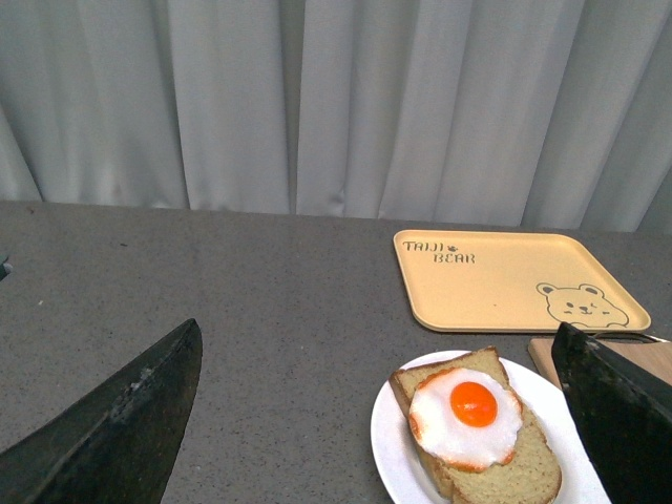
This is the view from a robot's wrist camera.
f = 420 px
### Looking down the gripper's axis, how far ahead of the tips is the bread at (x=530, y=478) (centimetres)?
About 11.5 cm along the axis.

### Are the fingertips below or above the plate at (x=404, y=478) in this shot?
The fingertips appear above the plate at (x=404, y=478) in the shot.

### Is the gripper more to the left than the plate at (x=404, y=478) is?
Yep

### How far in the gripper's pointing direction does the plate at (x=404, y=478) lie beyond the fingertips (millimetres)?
Something like 121 mm.

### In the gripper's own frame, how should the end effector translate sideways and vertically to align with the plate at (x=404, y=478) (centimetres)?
Aligning the claw with the plate at (x=404, y=478) in the gripper's frame takes 4.6 cm to the right and 24.6 cm down.

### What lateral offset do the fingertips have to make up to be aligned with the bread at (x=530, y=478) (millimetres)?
142 mm to the right to line up with the bread at (x=530, y=478).

